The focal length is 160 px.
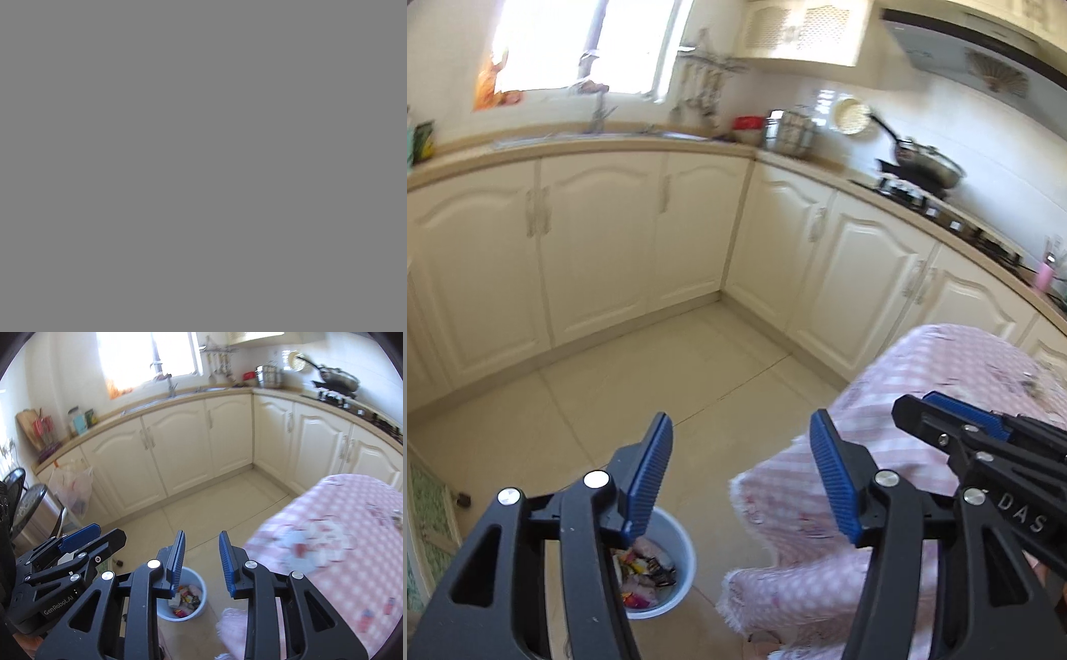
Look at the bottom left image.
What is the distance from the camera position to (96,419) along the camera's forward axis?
3.382ft

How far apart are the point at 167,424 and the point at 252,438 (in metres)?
0.762

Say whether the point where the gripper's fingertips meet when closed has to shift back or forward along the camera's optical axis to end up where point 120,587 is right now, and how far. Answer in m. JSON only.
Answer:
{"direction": "back", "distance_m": 0.067}

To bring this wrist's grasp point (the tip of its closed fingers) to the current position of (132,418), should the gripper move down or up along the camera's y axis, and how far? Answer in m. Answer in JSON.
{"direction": "up", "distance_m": 0.496}

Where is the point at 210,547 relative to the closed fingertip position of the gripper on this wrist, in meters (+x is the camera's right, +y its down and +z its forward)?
(0.058, 0.287, 0.812)

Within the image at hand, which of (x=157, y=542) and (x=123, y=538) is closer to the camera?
(x=123, y=538)

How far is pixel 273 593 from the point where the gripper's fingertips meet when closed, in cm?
8.2

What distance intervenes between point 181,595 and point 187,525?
1.699 ft

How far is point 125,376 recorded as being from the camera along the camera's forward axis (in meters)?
1.008

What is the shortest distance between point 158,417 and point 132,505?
682 mm

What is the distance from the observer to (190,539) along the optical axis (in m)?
1.010

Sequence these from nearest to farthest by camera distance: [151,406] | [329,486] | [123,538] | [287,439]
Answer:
[123,538]
[329,486]
[151,406]
[287,439]

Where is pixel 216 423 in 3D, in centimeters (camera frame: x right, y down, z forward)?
(11.7, -52.7, 103.5)

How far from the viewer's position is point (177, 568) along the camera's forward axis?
0.273ft

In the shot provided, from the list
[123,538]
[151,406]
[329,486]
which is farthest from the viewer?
[151,406]

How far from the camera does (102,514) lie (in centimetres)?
104.4

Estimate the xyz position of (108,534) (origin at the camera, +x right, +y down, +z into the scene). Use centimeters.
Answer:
(-7.7, 3.2, 11.1)

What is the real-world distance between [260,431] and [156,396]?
98.7cm

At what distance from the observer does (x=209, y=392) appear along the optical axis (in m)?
0.879

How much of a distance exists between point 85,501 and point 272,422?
1413 millimetres

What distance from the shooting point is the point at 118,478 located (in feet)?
3.121

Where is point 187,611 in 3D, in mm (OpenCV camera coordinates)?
(-66, 567, 606)

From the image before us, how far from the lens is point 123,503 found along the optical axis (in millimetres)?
1080

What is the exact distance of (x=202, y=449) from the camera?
1.117 m

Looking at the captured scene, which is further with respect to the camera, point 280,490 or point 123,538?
point 280,490

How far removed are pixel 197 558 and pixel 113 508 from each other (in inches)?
28.72

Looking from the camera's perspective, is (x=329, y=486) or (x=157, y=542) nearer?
(x=329, y=486)
